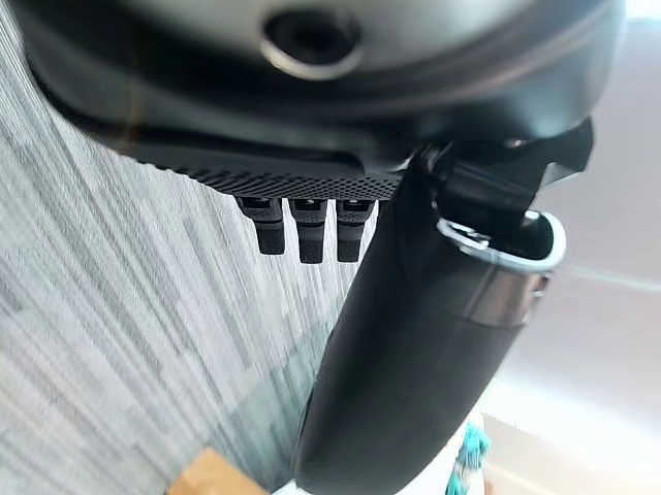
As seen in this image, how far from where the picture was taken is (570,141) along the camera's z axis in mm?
53

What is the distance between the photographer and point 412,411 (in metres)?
0.062

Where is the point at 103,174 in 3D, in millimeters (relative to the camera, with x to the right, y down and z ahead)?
(-429, -151, 558)

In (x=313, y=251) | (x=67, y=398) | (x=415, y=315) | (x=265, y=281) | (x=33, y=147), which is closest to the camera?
(x=415, y=315)

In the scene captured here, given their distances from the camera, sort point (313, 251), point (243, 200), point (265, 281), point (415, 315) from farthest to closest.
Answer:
1. point (265, 281)
2. point (313, 251)
3. point (243, 200)
4. point (415, 315)

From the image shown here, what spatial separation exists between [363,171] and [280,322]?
1046mm

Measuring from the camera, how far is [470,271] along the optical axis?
0.167 feet

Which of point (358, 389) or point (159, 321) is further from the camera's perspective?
point (159, 321)

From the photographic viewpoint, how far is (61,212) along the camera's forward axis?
52.4cm

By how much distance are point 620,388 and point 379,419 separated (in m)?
1.728

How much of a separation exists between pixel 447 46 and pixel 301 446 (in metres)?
0.089

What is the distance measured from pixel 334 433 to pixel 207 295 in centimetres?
80.9

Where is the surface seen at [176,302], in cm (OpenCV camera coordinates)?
(-39.5, 10.0, 73.4)

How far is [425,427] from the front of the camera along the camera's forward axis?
2.51 inches

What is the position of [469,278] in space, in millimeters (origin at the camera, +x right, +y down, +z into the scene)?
(20, 3, 51)

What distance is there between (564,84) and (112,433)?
934mm

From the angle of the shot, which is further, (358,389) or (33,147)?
(33,147)

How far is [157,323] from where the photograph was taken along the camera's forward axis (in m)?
0.710

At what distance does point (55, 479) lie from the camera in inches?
24.07

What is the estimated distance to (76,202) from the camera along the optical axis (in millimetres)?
537

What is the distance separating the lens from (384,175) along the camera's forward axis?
0.225 ft

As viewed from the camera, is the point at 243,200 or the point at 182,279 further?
the point at 182,279

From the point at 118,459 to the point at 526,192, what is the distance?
972 mm
